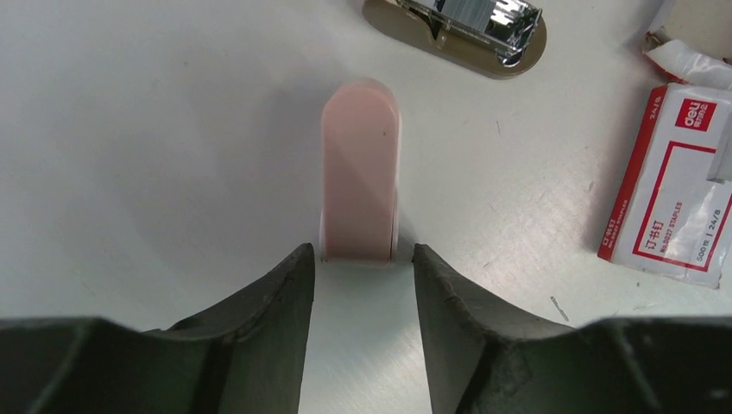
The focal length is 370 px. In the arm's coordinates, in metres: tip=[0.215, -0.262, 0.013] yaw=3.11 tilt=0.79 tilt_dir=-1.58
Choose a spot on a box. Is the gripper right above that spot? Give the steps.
Box: at (666, 237)
Going straight down, the gripper lands at: (363, 253)
Error right in the image ≈ 0.110 m
Error up in the image ≈ 0.007 m
Image right, in the arm's axes = (cos(yaw), sin(yaw)) = (cos(3.11), sin(3.11)) = (-1.000, 0.032)
Image up, in the arm's axes = (-sin(yaw), cos(yaw)) = (-0.032, -1.000)
Move = error right * image right + error up * image up = 0.110 * (-1.000, 0.032) + 0.007 * (-0.032, -1.000) = (-0.110, -0.003) m
Goal = tip + move = (0.215, -0.262) + (-0.110, -0.003) = (0.105, -0.265) m
Length of the move = sqrt((-0.110)^2 + (-0.003)^2) = 0.110 m
Lined up (within 0.02 m)? 0.110 >= 0.02, so no
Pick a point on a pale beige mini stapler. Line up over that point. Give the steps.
Pale beige mini stapler: at (483, 34)
Going straight down, the gripper lands at: (363, 253)
Error right in the image ≈ 0.043 m
Error up in the image ≈ 0.078 m
Image right, in the arm's axes = (cos(yaw), sin(yaw)) = (cos(3.11), sin(3.11)) = (-1.000, 0.032)
Image up, in the arm's axes = (-sin(yaw), cos(yaw)) = (-0.032, -1.000)
Move = error right * image right + error up * image up = 0.043 * (-1.000, 0.032) + 0.078 * (-0.032, -1.000) = (-0.045, -0.077) m
Goal = tip + move = (0.215, -0.262) + (-0.045, -0.077) = (0.170, -0.339) m
Length of the move = sqrt((-0.045)^2 + (-0.077)^2) = 0.089 m
Lined up before moving (within 0.02 m)? 0.089 >= 0.02, so no
